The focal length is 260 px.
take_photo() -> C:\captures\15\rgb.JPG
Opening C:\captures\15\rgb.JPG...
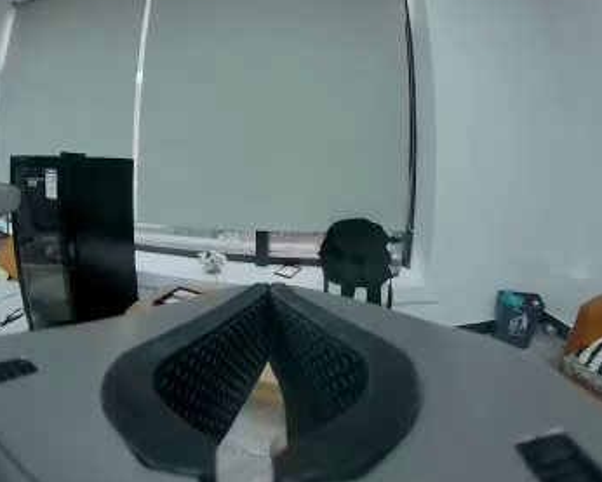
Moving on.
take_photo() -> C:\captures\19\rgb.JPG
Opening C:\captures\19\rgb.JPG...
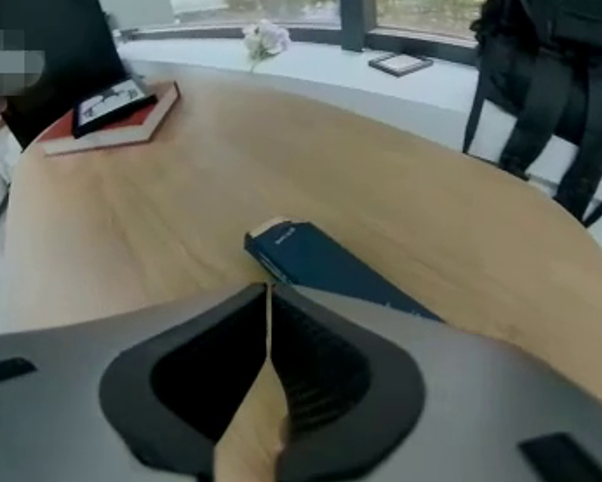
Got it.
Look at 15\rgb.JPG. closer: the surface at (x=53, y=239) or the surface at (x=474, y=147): the surface at (x=53, y=239)
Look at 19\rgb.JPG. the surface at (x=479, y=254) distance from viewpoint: 0.7 feet
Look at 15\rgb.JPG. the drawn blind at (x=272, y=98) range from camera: 4.4 feet
